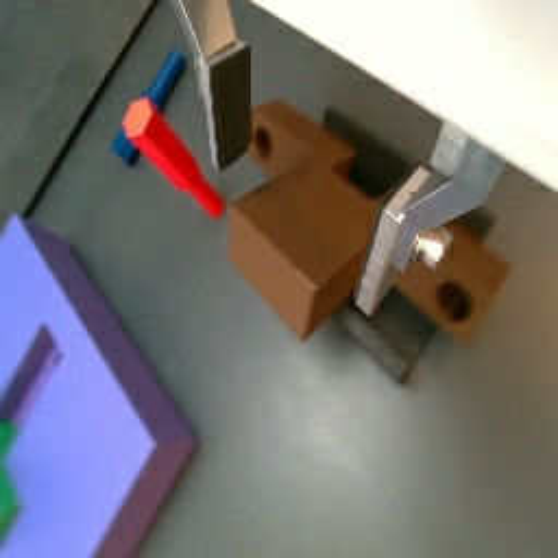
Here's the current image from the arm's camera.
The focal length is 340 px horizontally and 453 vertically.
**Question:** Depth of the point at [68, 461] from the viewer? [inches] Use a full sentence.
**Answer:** Seen from the camera, the point at [68, 461] lies at a depth of 9.2 inches.

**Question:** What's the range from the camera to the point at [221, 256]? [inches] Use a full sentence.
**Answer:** The point at [221, 256] appears at a camera distance of 11.4 inches.

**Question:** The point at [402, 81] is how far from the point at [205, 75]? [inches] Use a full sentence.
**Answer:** The straight-line distance between the point at [205, 75] and the point at [402, 81] is 3.9 inches.

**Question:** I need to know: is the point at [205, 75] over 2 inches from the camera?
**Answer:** yes

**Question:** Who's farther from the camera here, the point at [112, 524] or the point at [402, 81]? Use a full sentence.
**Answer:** Out of the point at [112, 524] and the point at [402, 81], the one further from the camera is the point at [112, 524].

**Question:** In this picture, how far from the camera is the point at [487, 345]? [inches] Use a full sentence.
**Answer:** Seen from the camera, the point at [487, 345] lies at a depth of 8.2 inches.

